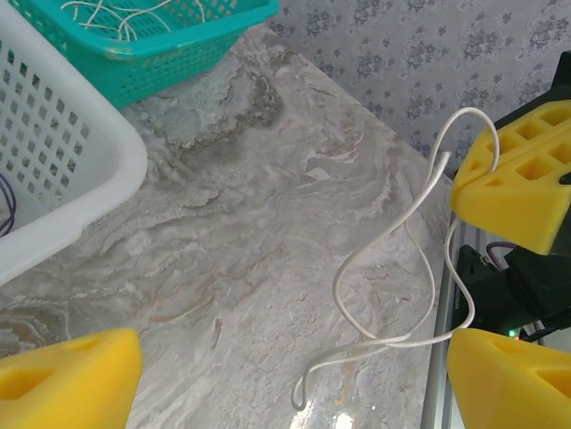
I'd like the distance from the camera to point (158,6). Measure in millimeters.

It's roughly 446 mm from the lens.

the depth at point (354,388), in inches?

The camera is 12.1 in from point (354,388).

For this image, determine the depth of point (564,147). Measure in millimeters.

The depth is 140 mm.

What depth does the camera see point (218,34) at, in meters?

It's about 0.310 m away.

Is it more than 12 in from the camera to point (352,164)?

yes

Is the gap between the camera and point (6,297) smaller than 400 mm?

yes

